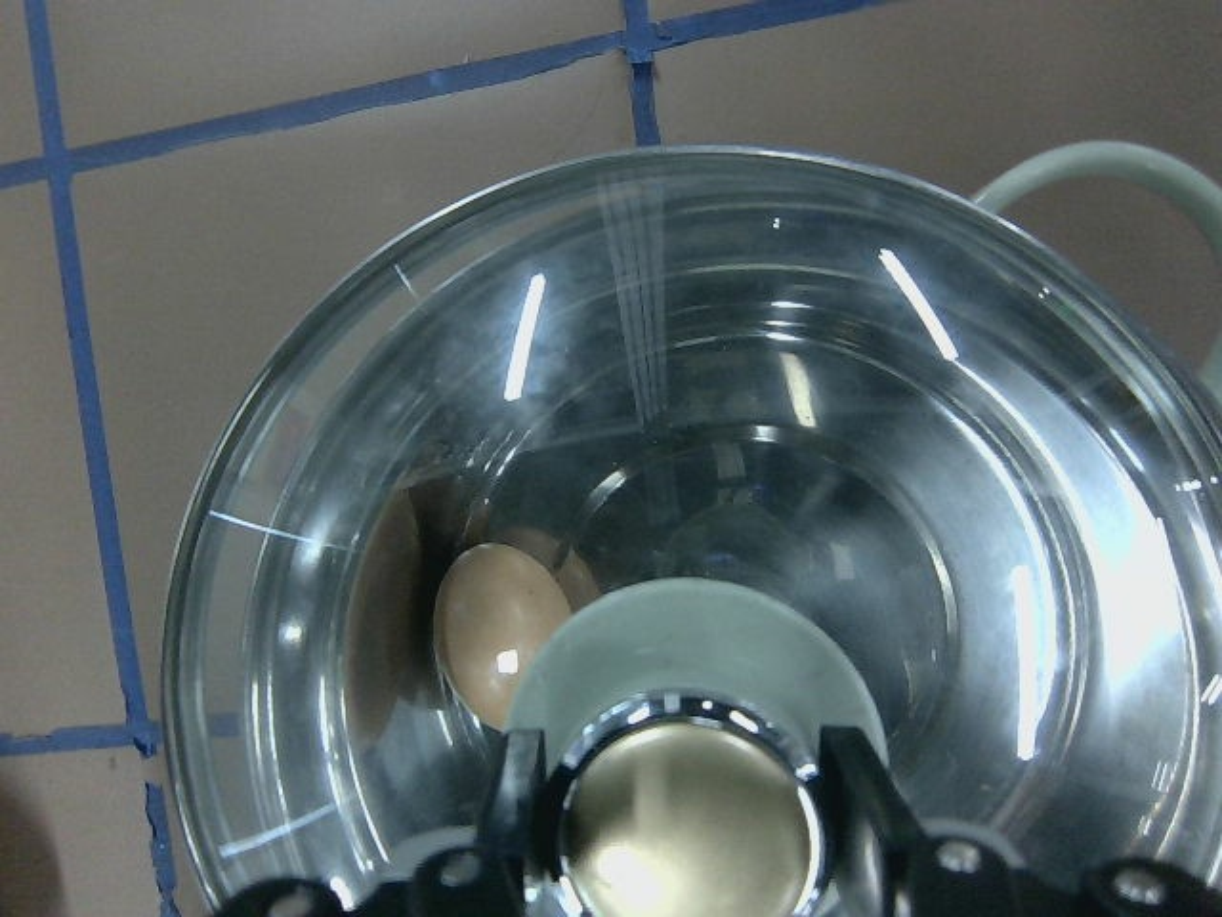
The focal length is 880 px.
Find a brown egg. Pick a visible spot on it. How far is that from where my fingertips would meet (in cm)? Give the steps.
Where the fingertips would meet: at (682, 784), depth ≈ 16.0 cm
Brown egg: at (503, 602), depth ≈ 27.0 cm
Ahead = object depth - fingertip depth = 27.0 - 16.0 = 11.0 cm
Right of the fingertips ≈ -4.7 cm
Down from the fingertips ≈ -1.4 cm
Total distance = sqrt(ahead^2 + right^2 + down^2) = sqrt(11.0^2 + (-4.7)^2 + (-1.4)^2) = 12.0 cm
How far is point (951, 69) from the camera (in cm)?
30.6
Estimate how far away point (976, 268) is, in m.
0.19
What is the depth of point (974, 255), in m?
0.19
